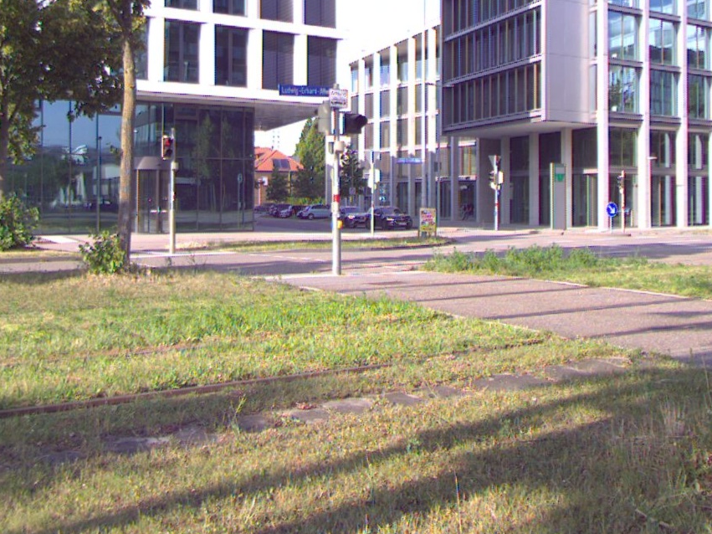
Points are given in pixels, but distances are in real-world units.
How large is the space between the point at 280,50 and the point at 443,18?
92.2ft

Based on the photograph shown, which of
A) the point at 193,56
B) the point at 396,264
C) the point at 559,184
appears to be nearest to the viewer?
the point at 396,264

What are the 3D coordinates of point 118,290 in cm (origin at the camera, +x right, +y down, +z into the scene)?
(-330, 32, 1128)

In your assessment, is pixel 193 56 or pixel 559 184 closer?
pixel 193 56

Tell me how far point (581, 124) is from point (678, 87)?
7.09m

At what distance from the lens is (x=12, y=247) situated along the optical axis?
2056cm

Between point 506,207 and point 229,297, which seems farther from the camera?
point 506,207

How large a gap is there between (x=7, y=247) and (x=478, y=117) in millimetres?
45262

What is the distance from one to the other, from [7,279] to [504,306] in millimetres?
7325

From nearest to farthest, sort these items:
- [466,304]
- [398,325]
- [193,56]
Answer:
[398,325], [466,304], [193,56]

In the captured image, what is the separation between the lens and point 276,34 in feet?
135

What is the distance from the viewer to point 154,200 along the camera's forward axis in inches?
1535

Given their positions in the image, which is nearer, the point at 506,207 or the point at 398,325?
the point at 398,325

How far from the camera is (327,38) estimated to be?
42823mm

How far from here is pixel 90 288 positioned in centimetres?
1150

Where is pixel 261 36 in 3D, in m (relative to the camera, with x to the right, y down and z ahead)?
(-4.79, -11.24, 40.86)

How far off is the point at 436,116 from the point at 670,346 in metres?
60.1

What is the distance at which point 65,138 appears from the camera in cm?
3760

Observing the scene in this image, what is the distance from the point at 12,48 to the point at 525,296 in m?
15.2

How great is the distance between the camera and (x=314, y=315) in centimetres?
898

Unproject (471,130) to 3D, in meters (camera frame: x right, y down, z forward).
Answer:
(9.65, -11.06, 70.03)

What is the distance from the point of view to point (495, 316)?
900cm

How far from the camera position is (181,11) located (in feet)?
125
